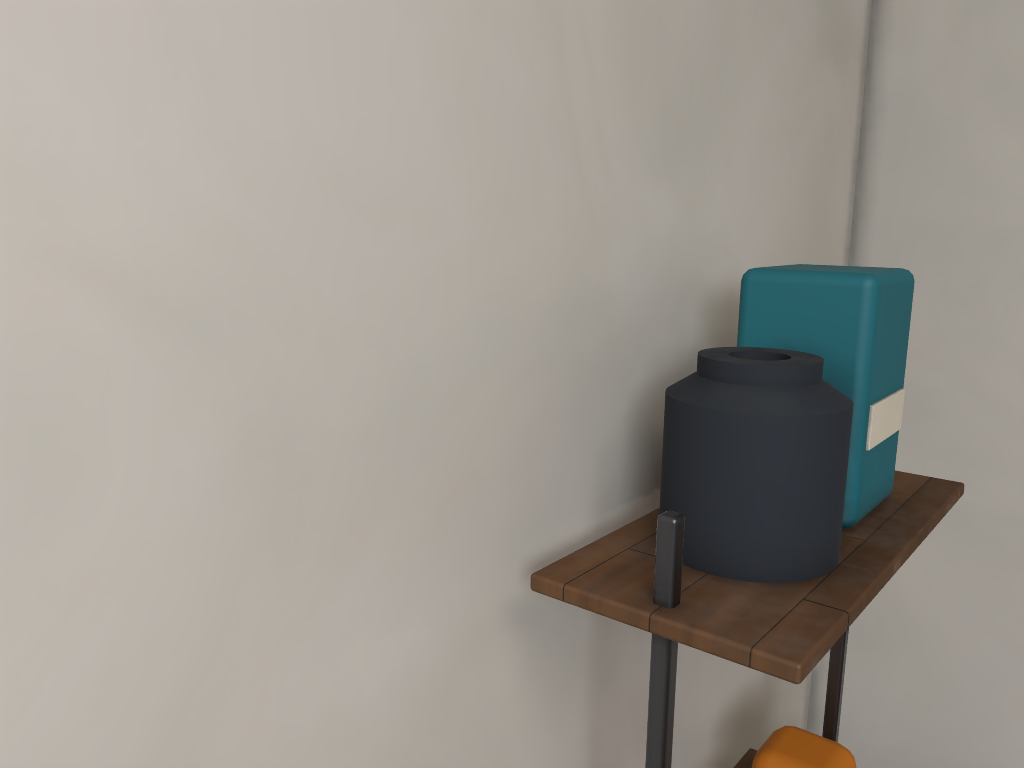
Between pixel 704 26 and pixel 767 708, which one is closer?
pixel 704 26

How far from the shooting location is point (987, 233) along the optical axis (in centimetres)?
142.2

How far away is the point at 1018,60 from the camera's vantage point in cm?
136.0

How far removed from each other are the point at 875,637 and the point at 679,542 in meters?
1.153

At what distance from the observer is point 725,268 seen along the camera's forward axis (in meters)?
1.153

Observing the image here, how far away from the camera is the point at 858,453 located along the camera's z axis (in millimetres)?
884

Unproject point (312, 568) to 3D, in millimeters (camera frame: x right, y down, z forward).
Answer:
(-155, 143, 643)

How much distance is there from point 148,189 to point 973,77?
1.404 metres

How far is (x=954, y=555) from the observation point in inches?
60.14

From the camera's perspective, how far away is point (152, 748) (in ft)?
1.820

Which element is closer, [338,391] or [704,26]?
[338,391]

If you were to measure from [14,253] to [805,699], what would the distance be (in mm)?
1710

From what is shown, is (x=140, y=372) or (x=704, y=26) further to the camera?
(x=704, y=26)

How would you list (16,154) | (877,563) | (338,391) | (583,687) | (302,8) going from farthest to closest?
(583,687) > (877,563) > (338,391) > (302,8) > (16,154)

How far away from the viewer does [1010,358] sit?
1.427 m

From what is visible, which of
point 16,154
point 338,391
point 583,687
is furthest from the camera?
point 583,687

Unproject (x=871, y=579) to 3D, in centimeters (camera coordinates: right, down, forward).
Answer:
(33.9, 18.4, 78.3)

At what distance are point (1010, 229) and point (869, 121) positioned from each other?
0.311 m

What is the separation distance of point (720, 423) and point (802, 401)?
3.01 inches

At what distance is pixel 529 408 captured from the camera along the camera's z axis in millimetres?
837

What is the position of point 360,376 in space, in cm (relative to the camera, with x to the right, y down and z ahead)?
(-12.0, -0.6, 65.6)

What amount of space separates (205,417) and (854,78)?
1343mm

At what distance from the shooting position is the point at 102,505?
0.507 meters
